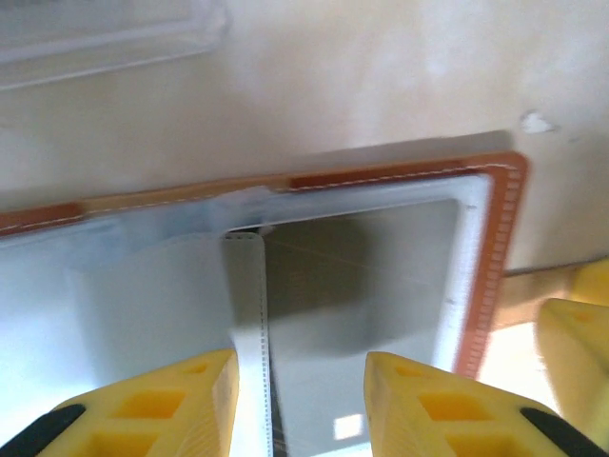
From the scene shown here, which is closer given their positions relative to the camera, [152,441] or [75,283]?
[152,441]

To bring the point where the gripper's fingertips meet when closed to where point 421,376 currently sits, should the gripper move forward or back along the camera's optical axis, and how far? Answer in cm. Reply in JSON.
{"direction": "back", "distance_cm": 1.8}

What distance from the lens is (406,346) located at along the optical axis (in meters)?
0.114

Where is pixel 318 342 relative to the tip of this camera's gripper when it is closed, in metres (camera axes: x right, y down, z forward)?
(0.005, -0.003, 0.012)

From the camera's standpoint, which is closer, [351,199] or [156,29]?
[156,29]

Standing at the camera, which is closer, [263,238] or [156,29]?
[156,29]

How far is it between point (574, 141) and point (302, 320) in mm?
85

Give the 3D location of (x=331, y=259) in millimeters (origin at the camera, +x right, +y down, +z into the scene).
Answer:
(8, 7, 95)

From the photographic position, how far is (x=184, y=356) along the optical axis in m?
0.097

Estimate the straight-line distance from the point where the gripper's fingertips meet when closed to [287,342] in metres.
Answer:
0.011

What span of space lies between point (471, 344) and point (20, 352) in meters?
0.128

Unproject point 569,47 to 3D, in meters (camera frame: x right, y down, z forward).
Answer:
(0.061, -0.042, 0.084)

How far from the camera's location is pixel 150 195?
8.0cm

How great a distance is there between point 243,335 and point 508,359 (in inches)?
3.95

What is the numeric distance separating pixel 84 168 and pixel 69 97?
1.4 centimetres

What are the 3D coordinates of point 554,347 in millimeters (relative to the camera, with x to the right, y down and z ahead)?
(69, 31, 99)

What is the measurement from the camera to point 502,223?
10.2 cm

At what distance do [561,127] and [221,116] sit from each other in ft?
0.275

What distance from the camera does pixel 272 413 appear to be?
4.48 inches

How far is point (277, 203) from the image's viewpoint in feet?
0.281

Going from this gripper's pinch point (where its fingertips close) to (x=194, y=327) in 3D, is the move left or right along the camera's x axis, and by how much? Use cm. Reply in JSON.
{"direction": "left", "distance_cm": 2.7}

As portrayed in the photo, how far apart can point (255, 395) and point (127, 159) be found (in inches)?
2.86

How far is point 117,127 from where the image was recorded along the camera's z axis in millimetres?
73

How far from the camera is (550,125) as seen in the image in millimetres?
92

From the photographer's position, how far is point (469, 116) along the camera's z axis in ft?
0.285
